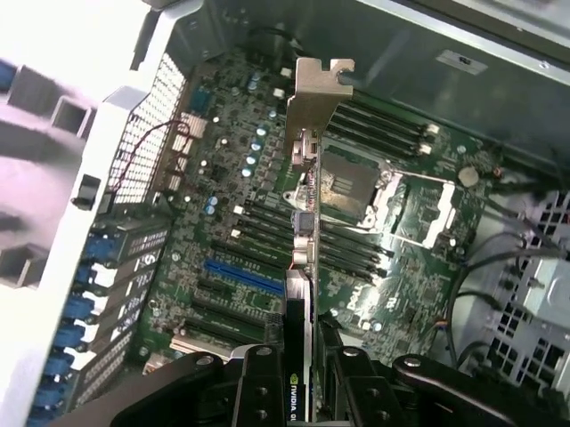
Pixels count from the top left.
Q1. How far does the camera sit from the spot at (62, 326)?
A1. The spot at (62, 326) sits about 22.2 cm away.

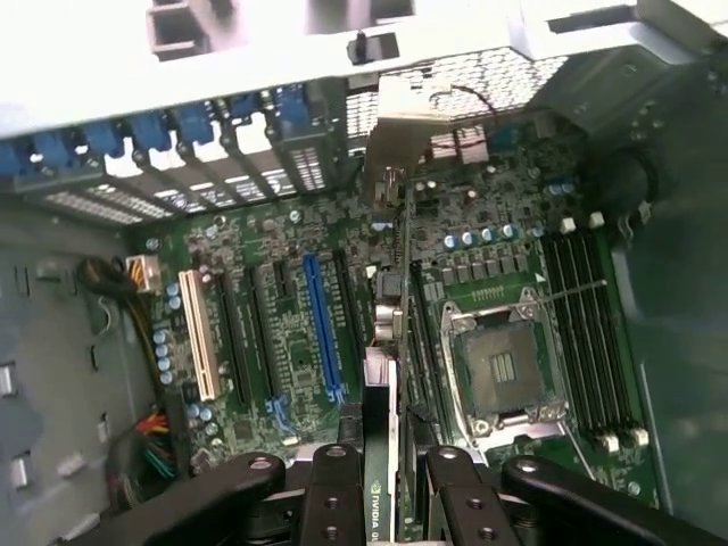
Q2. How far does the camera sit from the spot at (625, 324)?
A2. The spot at (625, 324) sits about 31.1 cm away.

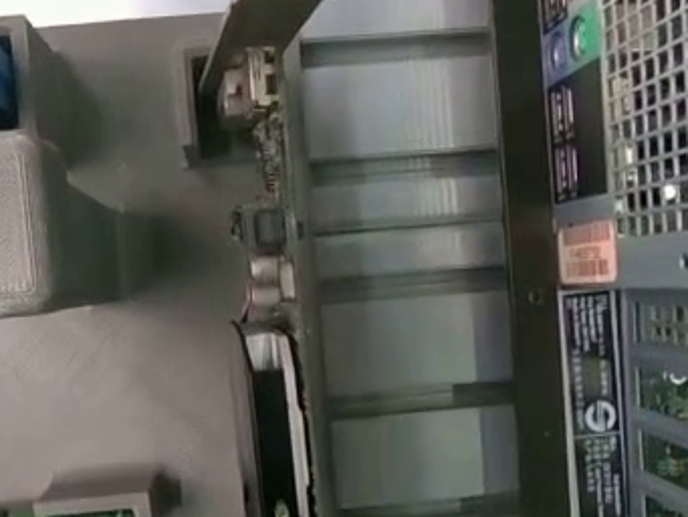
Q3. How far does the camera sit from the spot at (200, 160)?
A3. The spot at (200, 160) sits about 26.4 cm away.

